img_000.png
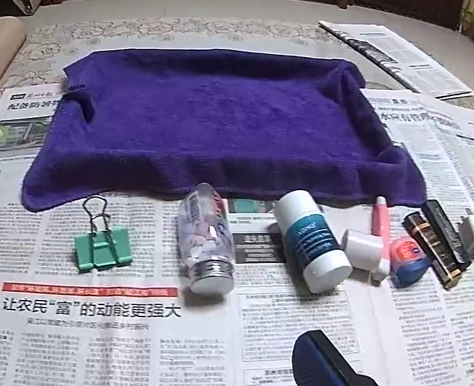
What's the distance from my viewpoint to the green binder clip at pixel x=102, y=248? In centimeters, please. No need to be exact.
27 cm
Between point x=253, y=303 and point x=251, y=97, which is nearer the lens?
point x=253, y=303
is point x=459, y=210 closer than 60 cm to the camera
yep
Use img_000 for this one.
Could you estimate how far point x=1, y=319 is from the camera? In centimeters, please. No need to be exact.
22 cm
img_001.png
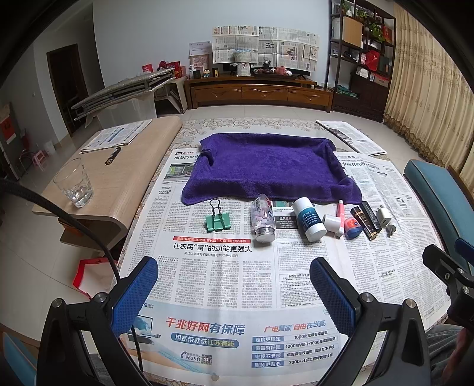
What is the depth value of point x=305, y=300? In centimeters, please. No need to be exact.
22 cm
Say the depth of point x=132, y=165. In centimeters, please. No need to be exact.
39 cm
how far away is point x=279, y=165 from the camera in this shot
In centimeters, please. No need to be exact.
42 cm
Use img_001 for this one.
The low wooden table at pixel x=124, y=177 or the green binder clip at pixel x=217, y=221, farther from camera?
the low wooden table
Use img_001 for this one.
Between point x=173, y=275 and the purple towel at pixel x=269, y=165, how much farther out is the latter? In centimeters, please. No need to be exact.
16 cm
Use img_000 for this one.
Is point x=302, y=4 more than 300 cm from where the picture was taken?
nope
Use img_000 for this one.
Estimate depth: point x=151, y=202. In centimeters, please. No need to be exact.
32 cm
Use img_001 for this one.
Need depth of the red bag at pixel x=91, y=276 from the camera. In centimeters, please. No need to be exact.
42 cm
